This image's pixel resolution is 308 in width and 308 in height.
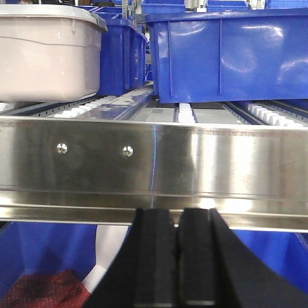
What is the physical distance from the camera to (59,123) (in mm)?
265

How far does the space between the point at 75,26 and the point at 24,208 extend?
31.1 cm

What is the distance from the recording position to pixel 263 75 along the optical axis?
60.3 cm

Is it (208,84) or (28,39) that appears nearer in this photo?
(28,39)

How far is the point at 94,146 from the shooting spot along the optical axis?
270 millimetres

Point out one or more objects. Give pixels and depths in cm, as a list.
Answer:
- white bin [29, 54]: 49.5 cm
- rail [224, 160]: 26.6 cm

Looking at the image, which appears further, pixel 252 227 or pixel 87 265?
pixel 87 265

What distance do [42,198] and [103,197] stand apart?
5.3cm

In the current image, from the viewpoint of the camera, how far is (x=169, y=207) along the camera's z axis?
280mm

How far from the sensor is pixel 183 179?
274 mm

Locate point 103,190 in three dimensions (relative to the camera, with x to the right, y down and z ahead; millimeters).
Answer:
(-44, 32, 283)

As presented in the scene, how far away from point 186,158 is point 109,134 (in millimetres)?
67

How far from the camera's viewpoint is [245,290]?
6.7cm

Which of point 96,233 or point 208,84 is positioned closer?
point 208,84

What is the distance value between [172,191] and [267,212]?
3.44 inches

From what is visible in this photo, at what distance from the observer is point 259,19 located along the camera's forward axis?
1.850ft

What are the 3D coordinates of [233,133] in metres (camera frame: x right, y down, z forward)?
(0.065, -0.017, 0.258)

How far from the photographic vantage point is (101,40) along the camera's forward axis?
2.177 feet
